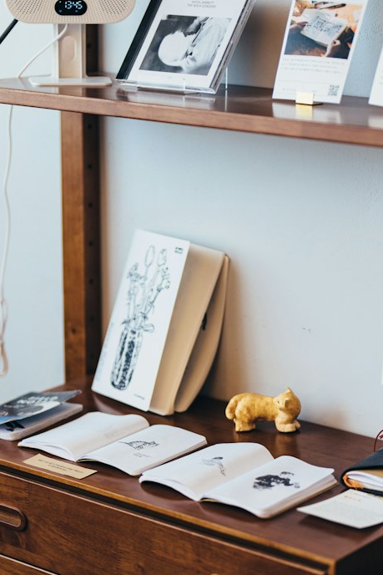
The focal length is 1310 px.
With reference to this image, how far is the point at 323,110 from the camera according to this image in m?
1.68

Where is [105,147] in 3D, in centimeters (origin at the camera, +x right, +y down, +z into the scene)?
(-14, -22, 213)

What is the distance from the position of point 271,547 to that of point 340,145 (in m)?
0.60

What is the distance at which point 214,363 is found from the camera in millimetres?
2050

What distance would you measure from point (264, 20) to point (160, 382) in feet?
1.79

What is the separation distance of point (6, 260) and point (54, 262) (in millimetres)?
120

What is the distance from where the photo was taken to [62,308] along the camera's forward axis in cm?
226

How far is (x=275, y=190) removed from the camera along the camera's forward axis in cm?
192

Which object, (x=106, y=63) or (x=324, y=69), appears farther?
(x=106, y=63)

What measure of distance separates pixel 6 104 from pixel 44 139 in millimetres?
255

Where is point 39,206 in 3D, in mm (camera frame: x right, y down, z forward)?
(-259, -138, 2250)

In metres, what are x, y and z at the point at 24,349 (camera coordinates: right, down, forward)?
(-0.30, 0.11, 2.34)

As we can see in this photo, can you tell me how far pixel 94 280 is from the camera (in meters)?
2.17

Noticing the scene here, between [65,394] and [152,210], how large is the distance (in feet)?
1.05

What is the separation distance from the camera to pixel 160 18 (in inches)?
75.7

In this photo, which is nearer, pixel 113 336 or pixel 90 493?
pixel 90 493

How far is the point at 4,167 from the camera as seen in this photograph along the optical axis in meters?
2.29

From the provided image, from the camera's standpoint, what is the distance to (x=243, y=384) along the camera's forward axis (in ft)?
6.63

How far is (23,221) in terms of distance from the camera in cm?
228

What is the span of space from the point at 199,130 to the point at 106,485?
0.58 m

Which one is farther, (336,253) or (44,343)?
(44,343)
